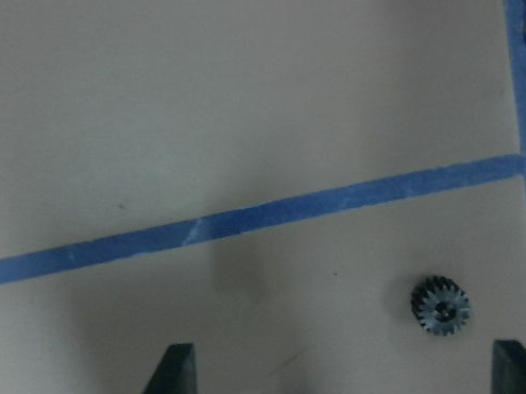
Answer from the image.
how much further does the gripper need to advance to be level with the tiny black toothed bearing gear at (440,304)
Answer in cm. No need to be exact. 4 centimeters
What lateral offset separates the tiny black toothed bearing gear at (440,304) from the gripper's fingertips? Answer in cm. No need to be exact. 4 centimeters to the right
